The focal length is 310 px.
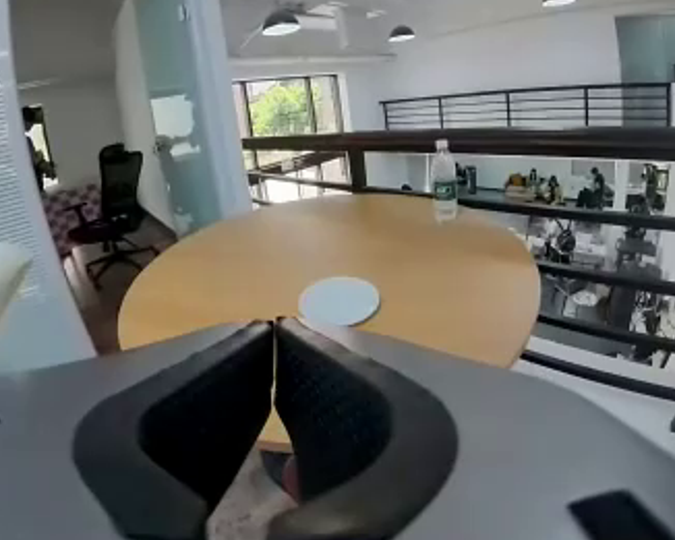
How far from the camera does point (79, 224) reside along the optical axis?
2.10 m

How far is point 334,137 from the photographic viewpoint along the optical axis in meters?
1.26

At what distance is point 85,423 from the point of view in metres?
0.05

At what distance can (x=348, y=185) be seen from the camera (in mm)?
1344

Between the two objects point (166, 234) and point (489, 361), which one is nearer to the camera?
point (489, 361)

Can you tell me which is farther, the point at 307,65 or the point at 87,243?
the point at 307,65

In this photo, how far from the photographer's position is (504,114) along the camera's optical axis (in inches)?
215.50

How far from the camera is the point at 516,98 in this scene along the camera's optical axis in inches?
201.79

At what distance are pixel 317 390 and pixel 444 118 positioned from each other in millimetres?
7315

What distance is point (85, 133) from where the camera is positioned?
2.83 meters

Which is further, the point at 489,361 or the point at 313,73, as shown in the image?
the point at 313,73

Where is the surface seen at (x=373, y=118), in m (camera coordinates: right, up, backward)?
(0.987, 3.587, -6.992)

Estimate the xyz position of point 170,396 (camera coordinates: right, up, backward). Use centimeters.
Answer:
(-3.6, -3.1, -6.7)

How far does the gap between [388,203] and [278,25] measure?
133.01 inches

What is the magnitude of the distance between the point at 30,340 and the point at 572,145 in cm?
217.1

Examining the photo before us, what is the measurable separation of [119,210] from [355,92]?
5.98 metres

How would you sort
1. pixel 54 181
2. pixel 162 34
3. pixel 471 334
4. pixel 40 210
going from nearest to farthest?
pixel 471 334 < pixel 40 210 < pixel 162 34 < pixel 54 181

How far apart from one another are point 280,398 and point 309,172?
636.2 cm

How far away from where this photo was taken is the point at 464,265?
691 mm

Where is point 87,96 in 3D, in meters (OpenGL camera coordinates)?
(-3.079, 1.942, -2.639)

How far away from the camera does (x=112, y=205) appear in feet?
6.94

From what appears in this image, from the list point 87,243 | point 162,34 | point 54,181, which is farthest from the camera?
point 54,181

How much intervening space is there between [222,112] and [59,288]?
119.9cm
